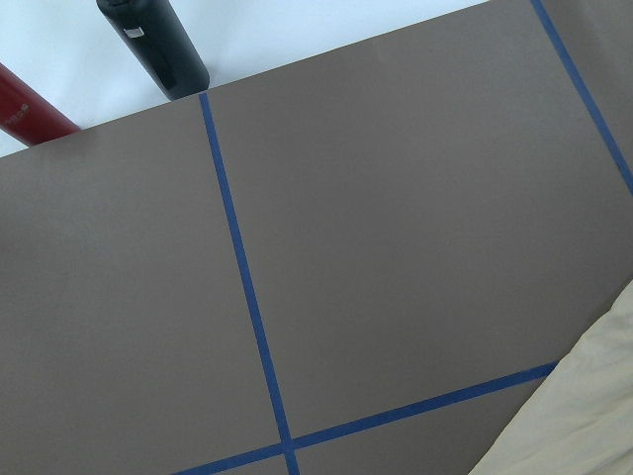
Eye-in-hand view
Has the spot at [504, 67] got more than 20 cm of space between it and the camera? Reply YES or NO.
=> YES
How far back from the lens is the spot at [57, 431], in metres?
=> around 0.462 m
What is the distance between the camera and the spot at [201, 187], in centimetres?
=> around 51.4 cm
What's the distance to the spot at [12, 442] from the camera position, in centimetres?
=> around 46.4 cm
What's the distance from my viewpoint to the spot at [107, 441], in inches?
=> around 17.9 in
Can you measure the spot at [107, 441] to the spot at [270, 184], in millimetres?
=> around 308 mm
